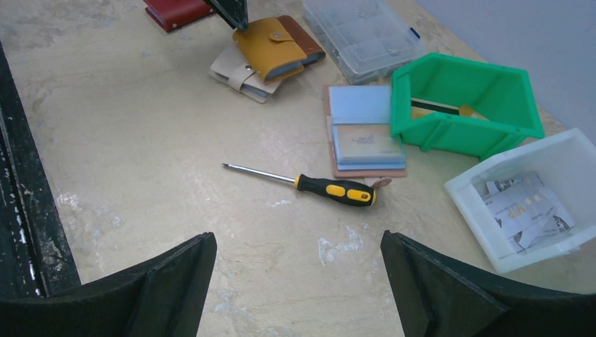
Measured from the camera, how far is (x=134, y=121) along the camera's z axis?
1.399 feet

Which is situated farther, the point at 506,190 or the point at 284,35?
the point at 284,35

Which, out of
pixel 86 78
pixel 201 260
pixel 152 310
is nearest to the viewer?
pixel 152 310

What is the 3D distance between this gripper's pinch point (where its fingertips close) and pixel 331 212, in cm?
24.6

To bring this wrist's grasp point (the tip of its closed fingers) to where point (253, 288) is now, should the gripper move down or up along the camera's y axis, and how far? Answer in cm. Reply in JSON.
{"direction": "down", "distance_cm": 10.3}

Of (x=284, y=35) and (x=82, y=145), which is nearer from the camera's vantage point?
(x=82, y=145)

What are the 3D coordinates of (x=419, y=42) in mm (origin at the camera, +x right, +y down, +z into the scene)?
(190, -215, 500)

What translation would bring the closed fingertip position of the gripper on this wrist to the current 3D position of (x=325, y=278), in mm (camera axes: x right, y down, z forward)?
(26, 96, 203)

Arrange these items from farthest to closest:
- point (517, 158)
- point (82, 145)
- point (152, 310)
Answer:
point (82, 145) → point (517, 158) → point (152, 310)

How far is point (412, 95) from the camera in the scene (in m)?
0.49

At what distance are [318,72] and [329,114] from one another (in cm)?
9.3

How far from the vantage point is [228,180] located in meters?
0.40

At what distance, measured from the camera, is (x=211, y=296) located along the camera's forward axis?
33.1 centimetres

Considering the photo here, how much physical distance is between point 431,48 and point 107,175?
567 mm

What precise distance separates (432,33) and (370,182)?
0.37 meters

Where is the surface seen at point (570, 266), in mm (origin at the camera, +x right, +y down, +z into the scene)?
(340, 120, 385)

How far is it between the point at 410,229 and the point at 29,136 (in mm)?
517

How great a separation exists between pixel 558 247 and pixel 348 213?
8.81 inches

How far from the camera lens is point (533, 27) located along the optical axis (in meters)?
0.48

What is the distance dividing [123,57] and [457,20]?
595mm

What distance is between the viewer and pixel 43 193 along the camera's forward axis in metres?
0.37

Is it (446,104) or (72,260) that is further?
(446,104)

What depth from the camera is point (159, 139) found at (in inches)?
16.42

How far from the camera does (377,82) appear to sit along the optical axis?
1.633 ft

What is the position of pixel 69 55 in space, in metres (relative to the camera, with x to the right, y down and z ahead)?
(-0.368, -0.184, 0.473)

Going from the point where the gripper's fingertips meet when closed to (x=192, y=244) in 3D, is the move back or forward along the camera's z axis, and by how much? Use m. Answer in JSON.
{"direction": "back", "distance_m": 0.027}

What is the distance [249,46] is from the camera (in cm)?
45.2
